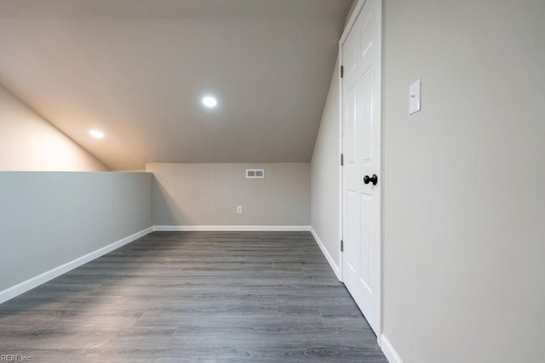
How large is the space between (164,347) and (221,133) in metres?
2.59

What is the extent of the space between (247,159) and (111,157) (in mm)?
2297

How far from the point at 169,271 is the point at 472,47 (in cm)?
268

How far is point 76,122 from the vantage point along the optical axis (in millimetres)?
3213

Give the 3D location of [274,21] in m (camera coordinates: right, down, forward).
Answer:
(0.02, -1.43, 2.08)

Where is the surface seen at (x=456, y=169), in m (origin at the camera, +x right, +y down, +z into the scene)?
(0.62, -0.04, 0.78)

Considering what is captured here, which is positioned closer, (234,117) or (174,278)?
(174,278)

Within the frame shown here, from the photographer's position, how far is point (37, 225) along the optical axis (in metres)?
2.09

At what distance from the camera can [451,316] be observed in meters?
0.81

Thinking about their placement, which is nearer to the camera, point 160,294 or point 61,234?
point 160,294

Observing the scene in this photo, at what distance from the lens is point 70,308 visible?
1708 millimetres

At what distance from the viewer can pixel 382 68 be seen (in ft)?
4.22

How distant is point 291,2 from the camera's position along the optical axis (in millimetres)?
1918

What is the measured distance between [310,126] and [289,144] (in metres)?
0.50

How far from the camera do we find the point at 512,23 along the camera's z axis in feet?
1.94

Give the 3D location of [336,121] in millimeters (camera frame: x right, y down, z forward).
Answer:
(617, -580, 2236)

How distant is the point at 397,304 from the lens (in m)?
1.15

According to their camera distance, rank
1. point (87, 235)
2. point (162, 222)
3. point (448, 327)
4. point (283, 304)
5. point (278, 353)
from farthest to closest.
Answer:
point (162, 222)
point (87, 235)
point (283, 304)
point (278, 353)
point (448, 327)

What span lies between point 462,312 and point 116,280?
255cm

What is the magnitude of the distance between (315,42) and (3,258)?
10.5ft

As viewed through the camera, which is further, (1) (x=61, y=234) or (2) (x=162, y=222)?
(2) (x=162, y=222)

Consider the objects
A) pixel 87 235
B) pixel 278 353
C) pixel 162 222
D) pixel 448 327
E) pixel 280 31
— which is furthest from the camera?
pixel 162 222

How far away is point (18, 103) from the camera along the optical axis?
2.92 m
